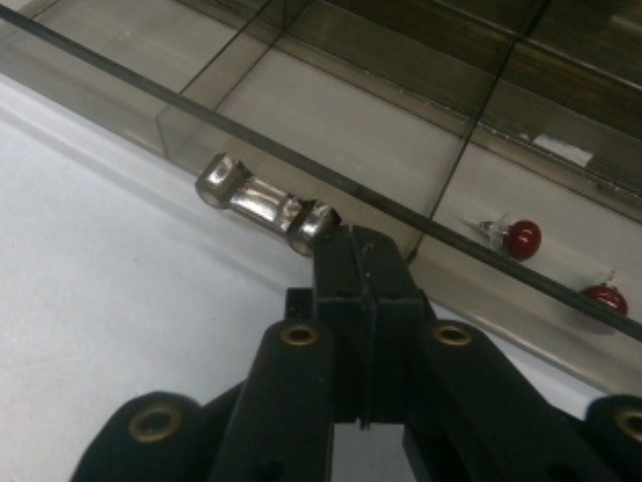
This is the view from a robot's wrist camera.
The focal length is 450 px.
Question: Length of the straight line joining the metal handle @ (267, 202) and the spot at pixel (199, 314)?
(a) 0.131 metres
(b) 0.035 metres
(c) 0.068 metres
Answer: b

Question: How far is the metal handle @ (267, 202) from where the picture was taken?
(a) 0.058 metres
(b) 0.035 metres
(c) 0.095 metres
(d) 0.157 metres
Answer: c

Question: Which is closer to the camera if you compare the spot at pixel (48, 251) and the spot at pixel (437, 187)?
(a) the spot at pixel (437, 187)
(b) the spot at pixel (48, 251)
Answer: b

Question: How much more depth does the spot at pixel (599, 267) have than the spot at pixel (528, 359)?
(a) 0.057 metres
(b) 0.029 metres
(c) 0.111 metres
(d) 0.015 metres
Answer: b

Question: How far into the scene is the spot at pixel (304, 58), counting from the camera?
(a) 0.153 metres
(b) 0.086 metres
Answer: a

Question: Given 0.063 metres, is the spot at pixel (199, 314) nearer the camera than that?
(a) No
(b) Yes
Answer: a

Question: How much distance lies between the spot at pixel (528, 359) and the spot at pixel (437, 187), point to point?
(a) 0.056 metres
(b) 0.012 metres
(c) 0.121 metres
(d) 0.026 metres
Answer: a

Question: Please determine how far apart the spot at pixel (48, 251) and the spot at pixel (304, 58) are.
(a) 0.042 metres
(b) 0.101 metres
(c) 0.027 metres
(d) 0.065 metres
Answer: b

